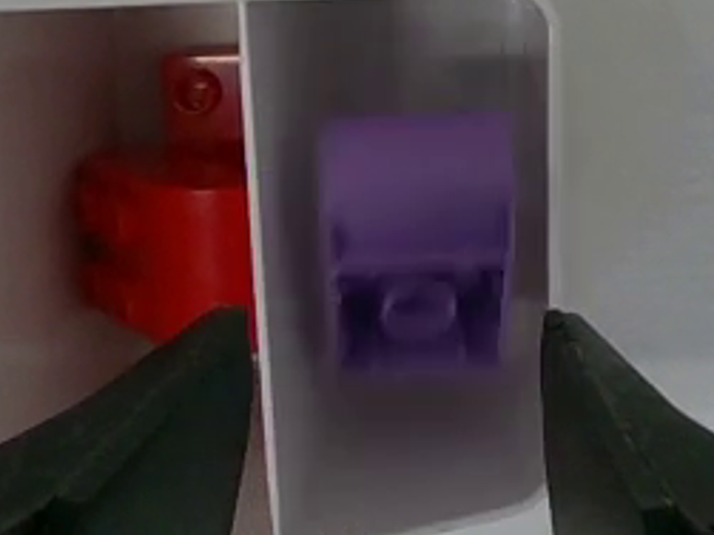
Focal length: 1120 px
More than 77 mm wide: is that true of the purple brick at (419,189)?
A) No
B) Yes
A) No
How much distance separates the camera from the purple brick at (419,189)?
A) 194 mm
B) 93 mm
A) 194 mm
